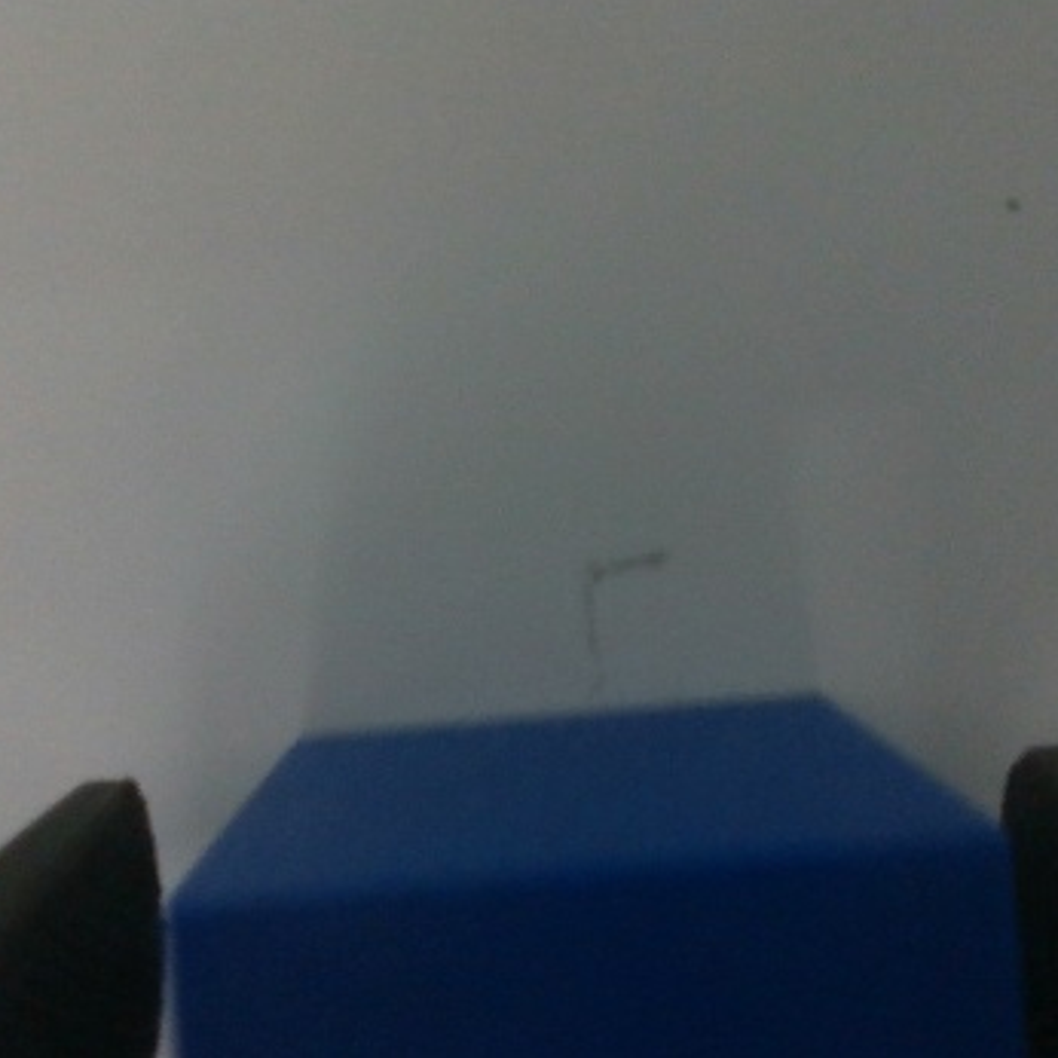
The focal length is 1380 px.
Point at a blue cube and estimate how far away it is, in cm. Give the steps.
Location: (591, 885)
Edges: (188, 883), (1010, 883)
Apparent size = 1010 − 188 = 822 px
Physical size ≈ 6.3 cm
Depth = focal length × physical size / apparent size = 1380 × 6.3 / 822 = 10.6 cm
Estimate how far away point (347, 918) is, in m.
0.10
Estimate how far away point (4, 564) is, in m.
0.14
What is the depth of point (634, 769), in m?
0.13
